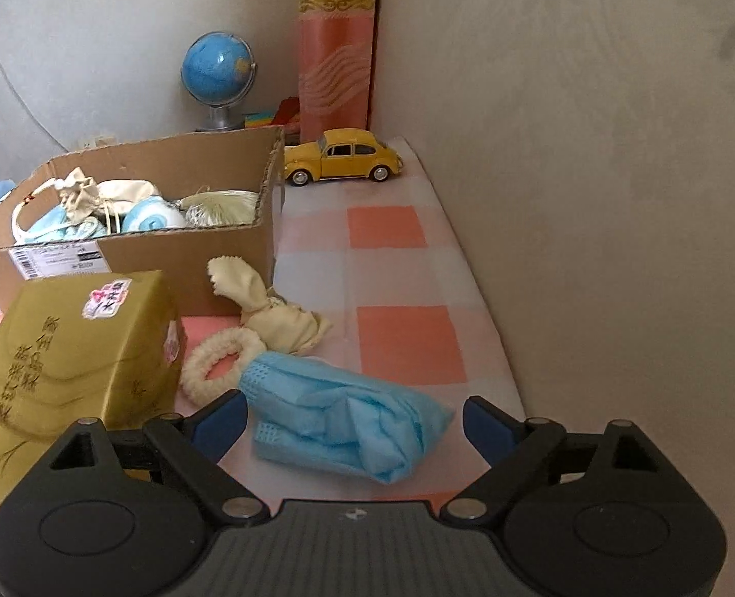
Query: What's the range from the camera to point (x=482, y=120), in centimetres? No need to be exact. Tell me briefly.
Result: It's 23 cm away.
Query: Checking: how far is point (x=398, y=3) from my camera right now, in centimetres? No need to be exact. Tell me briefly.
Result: Its depth is about 45 cm.
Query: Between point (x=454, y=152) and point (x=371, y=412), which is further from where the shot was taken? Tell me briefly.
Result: Point (x=454, y=152) is farther.
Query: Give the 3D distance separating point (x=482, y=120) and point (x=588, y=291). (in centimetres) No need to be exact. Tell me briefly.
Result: Around 15 cm.
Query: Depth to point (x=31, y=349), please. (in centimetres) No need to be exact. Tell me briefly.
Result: 11 cm or so.
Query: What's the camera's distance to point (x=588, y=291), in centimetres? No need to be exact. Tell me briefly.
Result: It's 14 cm away.
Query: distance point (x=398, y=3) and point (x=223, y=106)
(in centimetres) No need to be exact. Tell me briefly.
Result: Somewhere around 65 cm.
